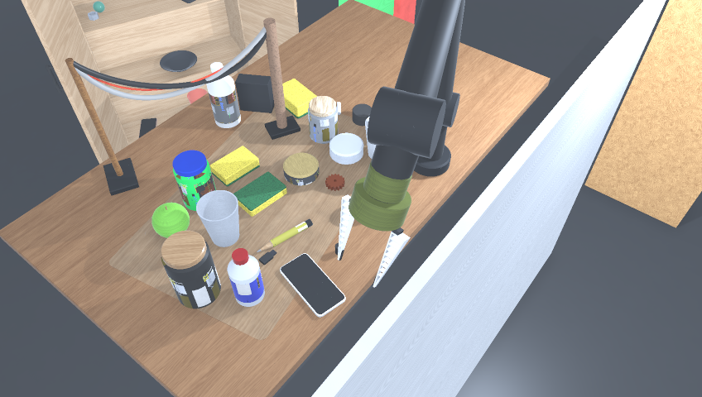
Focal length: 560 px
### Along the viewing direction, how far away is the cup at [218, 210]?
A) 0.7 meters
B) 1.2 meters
B

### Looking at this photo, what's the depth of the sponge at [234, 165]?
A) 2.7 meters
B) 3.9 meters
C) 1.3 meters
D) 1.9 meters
C

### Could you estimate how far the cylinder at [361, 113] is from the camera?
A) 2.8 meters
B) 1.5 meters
B

